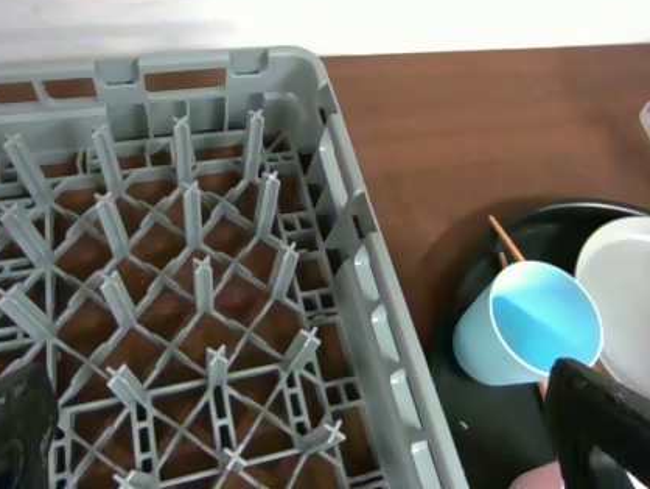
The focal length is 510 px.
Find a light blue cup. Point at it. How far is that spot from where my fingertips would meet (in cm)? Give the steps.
Where the fingertips would meet: pixel (300, 389), depth ≈ 9.5 cm
Light blue cup: pixel (529, 324), depth ≈ 35.0 cm
Forward = object depth − fingertip depth = 35.0 − 9.5 = 25.5 cm
Right of the fingertips ≈ 15.7 cm
Down from the fingertips ≈ 4.6 cm
Distance = √(forward² + right² + down²) = √(25.5² + 15.7² + 4.6²) = 30.3 cm
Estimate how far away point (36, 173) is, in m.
0.375
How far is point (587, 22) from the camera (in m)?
0.577
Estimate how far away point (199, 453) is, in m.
0.323
